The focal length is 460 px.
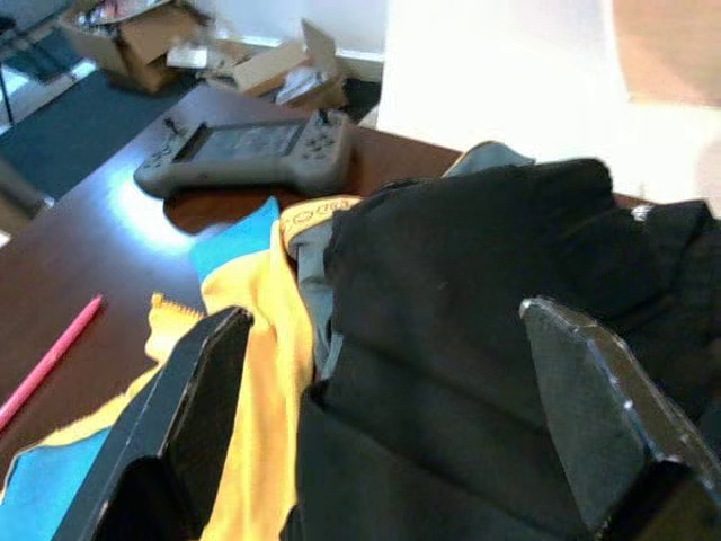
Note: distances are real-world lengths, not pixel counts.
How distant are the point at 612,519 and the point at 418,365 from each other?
0.465ft

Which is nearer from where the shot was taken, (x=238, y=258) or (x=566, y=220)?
(x=566, y=220)

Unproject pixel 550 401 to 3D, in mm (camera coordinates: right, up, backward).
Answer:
(39, -27, -93)

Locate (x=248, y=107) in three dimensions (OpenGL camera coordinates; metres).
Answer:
(-0.124, 0.179, -0.504)

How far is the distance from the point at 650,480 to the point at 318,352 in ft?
0.761

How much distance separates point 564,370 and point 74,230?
48.9 centimetres

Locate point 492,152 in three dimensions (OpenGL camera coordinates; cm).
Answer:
(9.3, 8.3, -32.2)

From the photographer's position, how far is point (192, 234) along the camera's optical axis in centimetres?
40.6

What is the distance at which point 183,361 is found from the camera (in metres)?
0.080

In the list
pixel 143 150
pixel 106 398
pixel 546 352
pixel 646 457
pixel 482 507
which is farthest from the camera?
pixel 143 150

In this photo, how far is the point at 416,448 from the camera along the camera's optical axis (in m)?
0.201

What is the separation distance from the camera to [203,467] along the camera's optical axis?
0.247ft

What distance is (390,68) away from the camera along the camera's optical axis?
33.99 inches

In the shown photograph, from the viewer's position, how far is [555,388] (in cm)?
9.0

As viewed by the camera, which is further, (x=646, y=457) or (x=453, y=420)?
(x=453, y=420)

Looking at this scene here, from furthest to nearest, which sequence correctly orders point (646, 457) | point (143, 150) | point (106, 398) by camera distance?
point (143, 150) → point (106, 398) → point (646, 457)

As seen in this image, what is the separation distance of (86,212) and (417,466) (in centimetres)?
42.8

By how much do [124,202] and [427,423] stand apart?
39.4cm

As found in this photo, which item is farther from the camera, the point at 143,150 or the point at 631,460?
the point at 143,150

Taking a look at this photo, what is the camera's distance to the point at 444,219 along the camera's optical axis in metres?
0.216

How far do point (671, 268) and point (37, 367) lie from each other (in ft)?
1.406

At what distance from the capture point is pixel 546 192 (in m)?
0.215

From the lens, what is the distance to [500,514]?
7.28 inches
